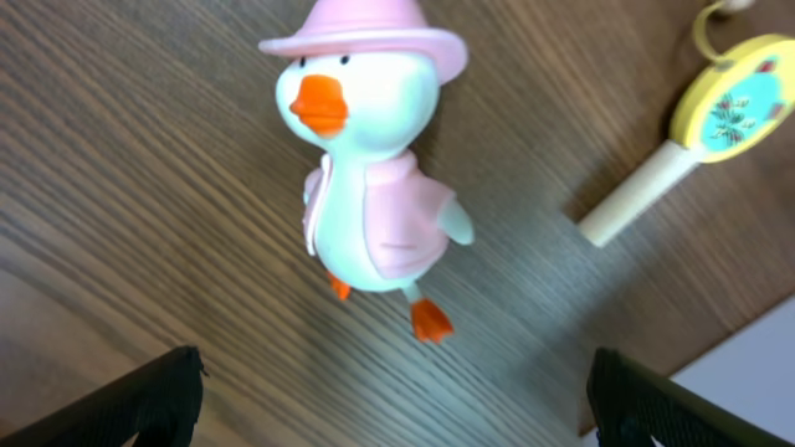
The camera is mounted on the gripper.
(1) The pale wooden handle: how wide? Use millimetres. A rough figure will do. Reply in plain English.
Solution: Something like 14 mm.
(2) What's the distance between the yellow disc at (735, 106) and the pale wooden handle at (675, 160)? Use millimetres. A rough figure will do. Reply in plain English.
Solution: That's roughly 27 mm.
